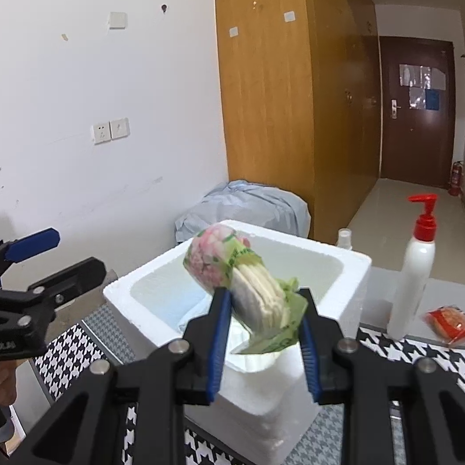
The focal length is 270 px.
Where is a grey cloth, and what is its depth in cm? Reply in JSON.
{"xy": [260, 205], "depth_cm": 139.8}
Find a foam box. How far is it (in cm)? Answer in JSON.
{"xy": [262, 409], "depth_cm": 11.3}
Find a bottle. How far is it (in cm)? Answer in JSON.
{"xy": [418, 259], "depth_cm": 27.0}
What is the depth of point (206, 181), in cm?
155.9
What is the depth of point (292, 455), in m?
0.20
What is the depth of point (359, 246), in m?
1.97
